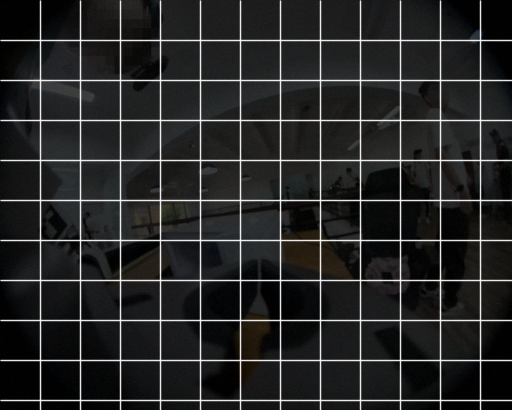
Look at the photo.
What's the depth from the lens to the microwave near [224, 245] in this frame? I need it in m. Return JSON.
{"estimate_m": 0.27}

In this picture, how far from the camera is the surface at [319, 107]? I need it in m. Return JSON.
{"estimate_m": 2.85}

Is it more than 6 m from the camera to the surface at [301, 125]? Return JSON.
{"estimate": false}

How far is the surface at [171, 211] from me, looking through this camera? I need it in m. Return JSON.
{"estimate_m": 4.77}

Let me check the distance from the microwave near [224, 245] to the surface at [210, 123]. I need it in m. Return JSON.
{"estimate_m": 1.62}

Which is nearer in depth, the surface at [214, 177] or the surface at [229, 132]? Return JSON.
{"estimate": "surface at [229, 132]"}

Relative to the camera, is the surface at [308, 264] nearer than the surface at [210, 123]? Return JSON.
{"estimate": true}

